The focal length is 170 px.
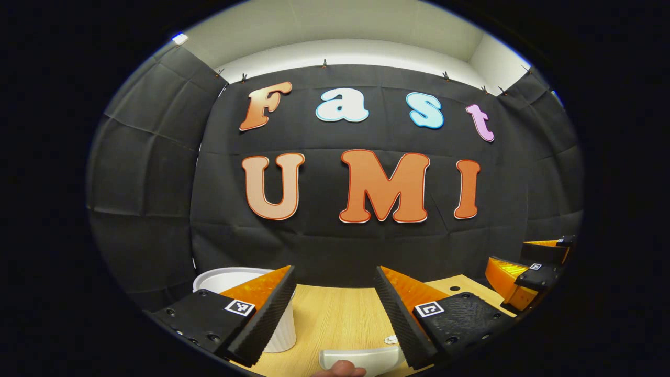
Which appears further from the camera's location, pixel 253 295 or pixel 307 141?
pixel 307 141

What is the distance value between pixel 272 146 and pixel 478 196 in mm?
849

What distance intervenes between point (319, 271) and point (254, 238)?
0.970 ft

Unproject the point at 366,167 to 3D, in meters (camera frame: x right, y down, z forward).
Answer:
(0.105, -0.095, 0.539)

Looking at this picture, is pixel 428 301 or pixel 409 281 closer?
pixel 428 301

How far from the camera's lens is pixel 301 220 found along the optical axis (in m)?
0.569

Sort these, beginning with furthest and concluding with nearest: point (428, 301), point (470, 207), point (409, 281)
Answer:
point (470, 207) → point (409, 281) → point (428, 301)

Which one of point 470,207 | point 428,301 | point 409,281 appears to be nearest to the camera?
point 428,301

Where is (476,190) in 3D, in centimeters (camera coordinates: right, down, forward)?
(55.9, -0.8, 48.5)

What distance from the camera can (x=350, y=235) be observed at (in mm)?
555

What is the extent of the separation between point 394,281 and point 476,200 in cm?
64.3

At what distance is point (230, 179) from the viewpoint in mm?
604

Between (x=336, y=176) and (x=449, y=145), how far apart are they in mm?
476

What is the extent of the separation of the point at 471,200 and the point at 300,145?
70.7 cm

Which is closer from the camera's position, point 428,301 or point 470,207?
point 428,301

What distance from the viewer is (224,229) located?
1.985 ft

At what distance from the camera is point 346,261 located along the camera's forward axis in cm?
56.1

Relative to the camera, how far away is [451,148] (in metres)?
0.523

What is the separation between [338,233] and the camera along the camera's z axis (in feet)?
1.829

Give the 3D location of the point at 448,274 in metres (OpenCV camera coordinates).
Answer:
(0.507, 0.412, 0.526)

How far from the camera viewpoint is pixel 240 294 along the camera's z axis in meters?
0.075

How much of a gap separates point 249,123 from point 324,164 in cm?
42.2

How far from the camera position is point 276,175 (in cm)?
58.8
